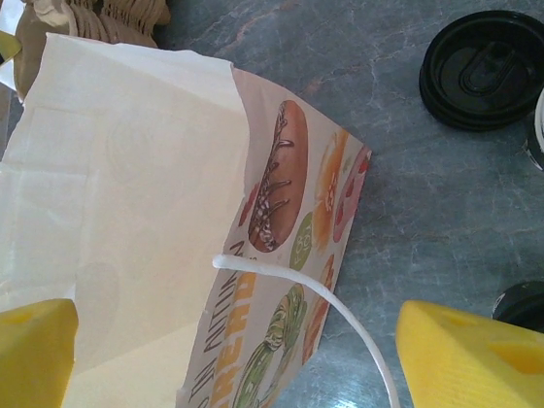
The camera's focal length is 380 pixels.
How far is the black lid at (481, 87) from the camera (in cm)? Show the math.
Physical span: about 9.1 cm
Opposite edges: (481, 12), (481, 130)
Span in the image = 130 - 12 = 118 px
Distance from the camera = focal length * physical span / span in the image = 380 * 9.1 / 118 = 29.3 cm
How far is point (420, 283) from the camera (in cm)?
34.0
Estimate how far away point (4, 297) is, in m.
0.21
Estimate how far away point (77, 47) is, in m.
0.18
